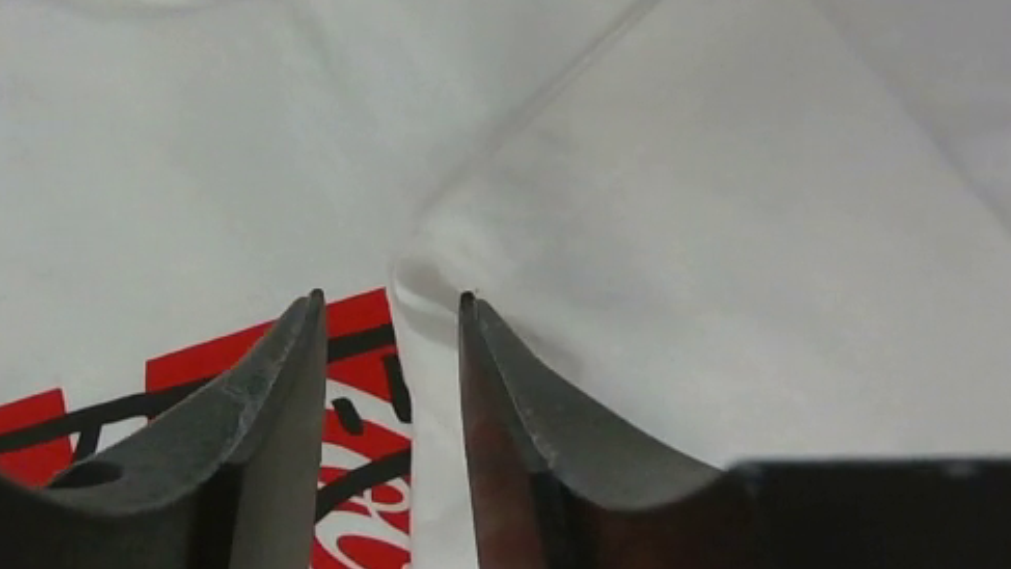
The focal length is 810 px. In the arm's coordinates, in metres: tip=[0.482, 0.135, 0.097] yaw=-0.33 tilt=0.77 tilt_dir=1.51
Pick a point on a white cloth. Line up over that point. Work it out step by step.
White cloth: at (125, 156)
Going straight down, the gripper lands at: (462, 245)
Gap right in the image: about -0.102 m
Gap up in the image: about 0.023 m
Image right, in the arm's axes = (cos(yaw), sin(yaw)) = (cos(-0.33), sin(-0.33)) = (0.946, -0.324)
Image up, in the arm's axes = (-sin(yaw), cos(yaw)) = (0.324, 0.946)
Move = gap right * image right + gap up * image up = -0.102 * (0.946, -0.324) + 0.023 * (0.324, 0.946) = (-0.089, 0.055) m
Goal = tip + move = (0.482, 0.135) + (-0.089, 0.055) = (0.393, 0.190) m
Distance to move = sqrt((-0.089)^2 + 0.055^2) = 0.105 m
Lined up before the move (within 0.02 m)? 0.105 >= 0.02, so no
